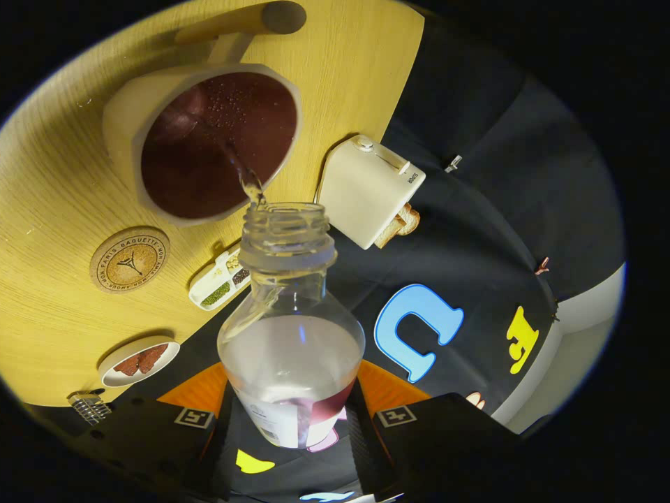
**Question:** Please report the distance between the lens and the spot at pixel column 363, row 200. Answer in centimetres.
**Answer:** 37.7 centimetres, roughly.

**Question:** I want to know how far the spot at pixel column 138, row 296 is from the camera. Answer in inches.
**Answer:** It's about 7.7 inches away.

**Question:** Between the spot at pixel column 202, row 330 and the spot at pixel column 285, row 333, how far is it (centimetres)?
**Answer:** They're about 59.0 centimetres apart.

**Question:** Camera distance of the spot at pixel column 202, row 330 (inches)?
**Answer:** 20.1 inches, roughly.

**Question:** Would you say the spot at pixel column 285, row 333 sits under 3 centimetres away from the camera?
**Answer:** Nope.

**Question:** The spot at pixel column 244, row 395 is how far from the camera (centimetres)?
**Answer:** About 7.3 centimetres from the camera.

